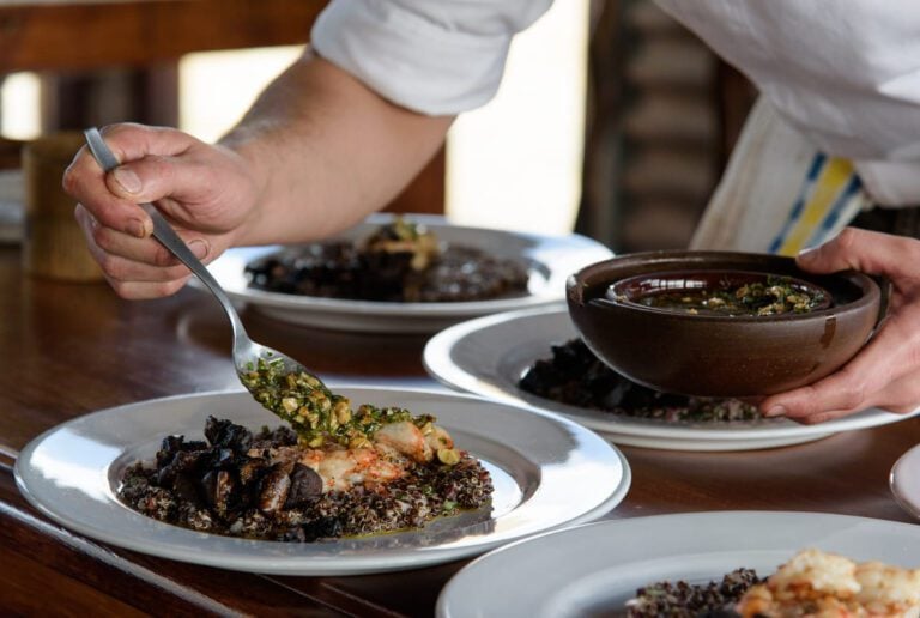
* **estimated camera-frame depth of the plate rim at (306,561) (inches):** 38
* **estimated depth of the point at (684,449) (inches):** 48
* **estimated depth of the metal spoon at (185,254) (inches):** 47
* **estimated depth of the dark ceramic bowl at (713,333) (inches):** 44
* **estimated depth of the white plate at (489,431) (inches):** 46
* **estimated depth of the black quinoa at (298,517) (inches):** 41
